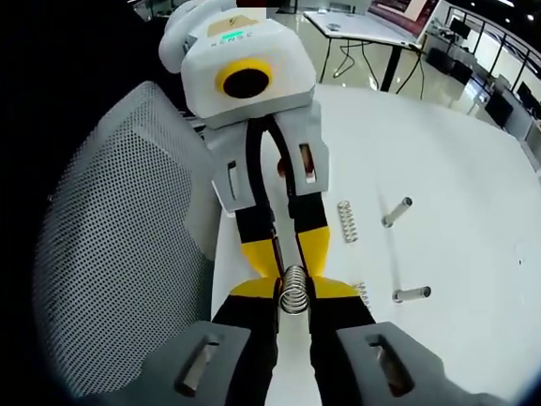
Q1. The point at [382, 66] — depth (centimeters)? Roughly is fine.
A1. 169

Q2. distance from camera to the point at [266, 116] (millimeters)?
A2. 129

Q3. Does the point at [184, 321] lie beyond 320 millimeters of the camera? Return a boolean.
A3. False

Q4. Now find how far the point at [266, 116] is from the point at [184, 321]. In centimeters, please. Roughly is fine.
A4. 23

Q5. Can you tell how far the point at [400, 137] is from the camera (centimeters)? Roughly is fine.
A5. 31

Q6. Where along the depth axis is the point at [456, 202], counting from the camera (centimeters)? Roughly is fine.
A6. 23

